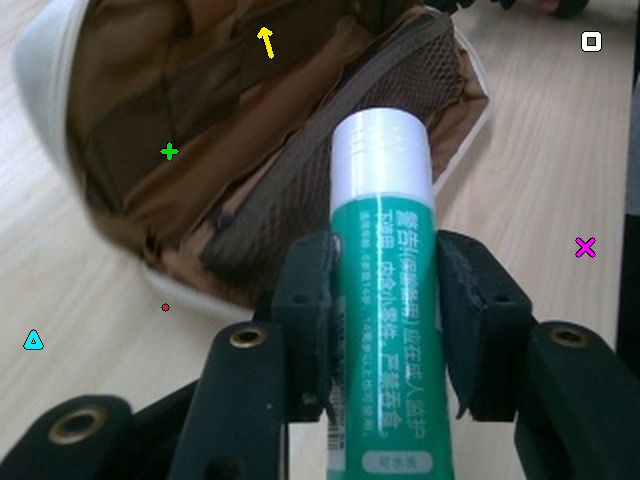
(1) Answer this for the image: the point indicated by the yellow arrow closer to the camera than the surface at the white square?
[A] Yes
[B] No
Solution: A
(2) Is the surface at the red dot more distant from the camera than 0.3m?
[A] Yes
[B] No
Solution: B
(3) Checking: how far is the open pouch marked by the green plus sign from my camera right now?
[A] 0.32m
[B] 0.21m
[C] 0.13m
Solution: B
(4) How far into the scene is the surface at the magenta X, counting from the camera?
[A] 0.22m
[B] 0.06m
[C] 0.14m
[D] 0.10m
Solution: A
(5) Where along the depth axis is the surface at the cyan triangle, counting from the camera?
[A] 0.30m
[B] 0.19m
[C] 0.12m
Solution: B
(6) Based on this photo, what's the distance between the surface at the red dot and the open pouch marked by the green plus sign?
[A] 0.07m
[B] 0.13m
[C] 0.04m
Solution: A
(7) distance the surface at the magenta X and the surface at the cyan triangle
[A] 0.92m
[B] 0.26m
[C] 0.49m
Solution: B
